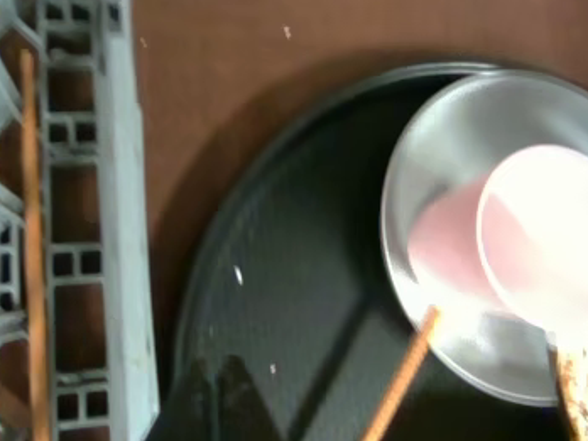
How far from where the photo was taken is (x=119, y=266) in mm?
187

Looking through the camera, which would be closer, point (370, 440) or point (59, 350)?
point (59, 350)

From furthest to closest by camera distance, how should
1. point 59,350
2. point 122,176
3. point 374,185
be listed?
1. point 374,185
2. point 59,350
3. point 122,176

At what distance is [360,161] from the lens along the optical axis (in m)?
0.328

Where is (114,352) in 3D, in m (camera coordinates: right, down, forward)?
(-0.069, 0.050, 0.204)

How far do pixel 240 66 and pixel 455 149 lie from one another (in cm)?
13.7

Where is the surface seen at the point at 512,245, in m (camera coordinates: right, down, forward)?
(0.099, 0.011, 0.268)

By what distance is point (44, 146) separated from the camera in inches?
10.25

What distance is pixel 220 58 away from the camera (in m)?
0.314

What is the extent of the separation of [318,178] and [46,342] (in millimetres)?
168

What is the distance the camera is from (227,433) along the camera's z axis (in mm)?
69

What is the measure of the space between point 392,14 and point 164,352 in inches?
9.80

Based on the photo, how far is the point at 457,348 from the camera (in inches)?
12.56

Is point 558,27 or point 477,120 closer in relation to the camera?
point 477,120

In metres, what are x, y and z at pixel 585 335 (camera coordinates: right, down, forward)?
(0.142, 0.056, 0.294)

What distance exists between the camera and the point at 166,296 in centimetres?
28.3

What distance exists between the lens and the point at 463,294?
0.899 ft

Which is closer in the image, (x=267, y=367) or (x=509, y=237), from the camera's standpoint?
(x=509, y=237)

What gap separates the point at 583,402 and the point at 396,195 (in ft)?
0.462

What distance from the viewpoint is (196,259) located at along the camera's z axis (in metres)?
0.273

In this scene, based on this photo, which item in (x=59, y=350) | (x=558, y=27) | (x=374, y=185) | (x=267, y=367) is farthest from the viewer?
(x=558, y=27)

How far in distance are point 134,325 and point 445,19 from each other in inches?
11.37

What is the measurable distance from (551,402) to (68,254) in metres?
0.268
